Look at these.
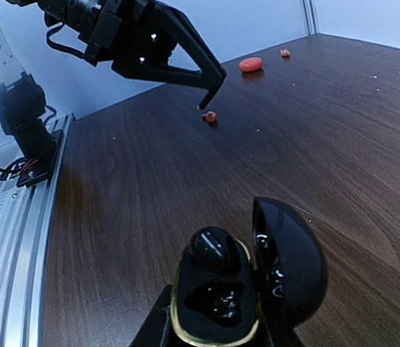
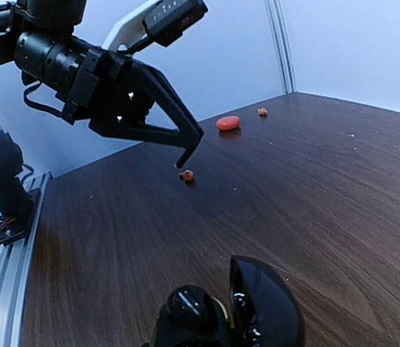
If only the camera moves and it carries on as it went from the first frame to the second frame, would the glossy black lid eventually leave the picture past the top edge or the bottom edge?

the bottom edge

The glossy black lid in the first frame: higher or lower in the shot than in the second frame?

higher

